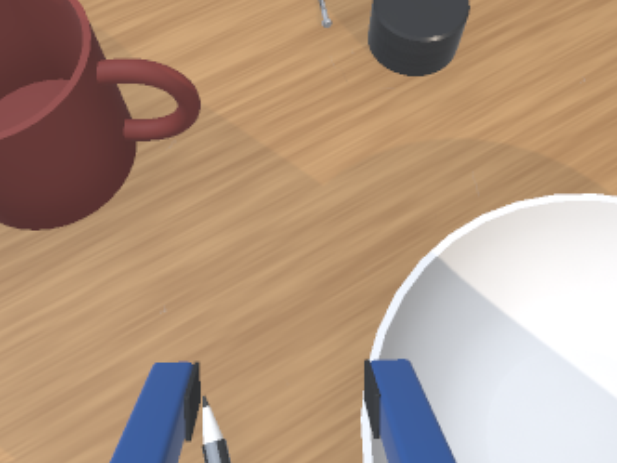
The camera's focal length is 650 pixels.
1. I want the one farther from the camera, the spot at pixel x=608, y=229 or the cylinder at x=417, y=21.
The cylinder at x=417, y=21
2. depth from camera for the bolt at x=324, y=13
About 0.338 metres
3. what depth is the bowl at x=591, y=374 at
About 0.269 metres
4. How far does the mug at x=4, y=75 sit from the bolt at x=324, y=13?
About 0.163 metres
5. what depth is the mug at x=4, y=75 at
About 0.306 metres
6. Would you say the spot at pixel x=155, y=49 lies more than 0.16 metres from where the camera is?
Yes
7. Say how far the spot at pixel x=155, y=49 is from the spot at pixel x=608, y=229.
About 0.232 metres
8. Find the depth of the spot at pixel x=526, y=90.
About 0.326 metres
